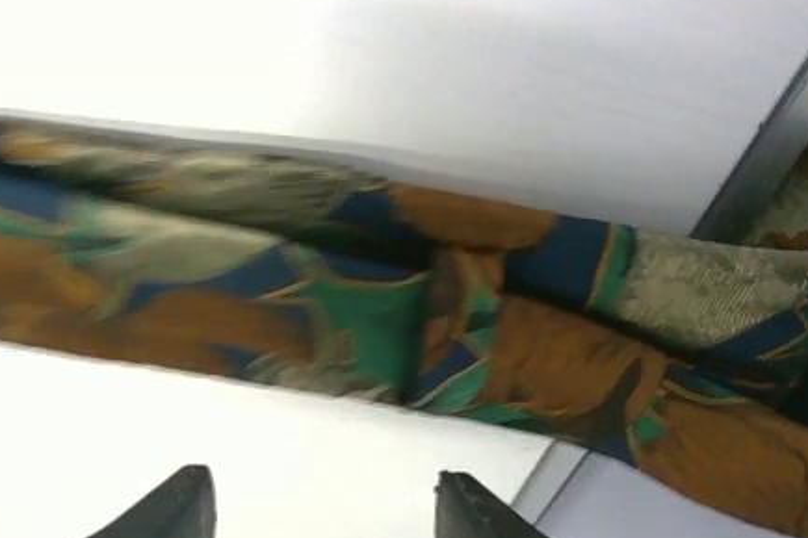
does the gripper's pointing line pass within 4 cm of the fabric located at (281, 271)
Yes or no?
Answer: yes
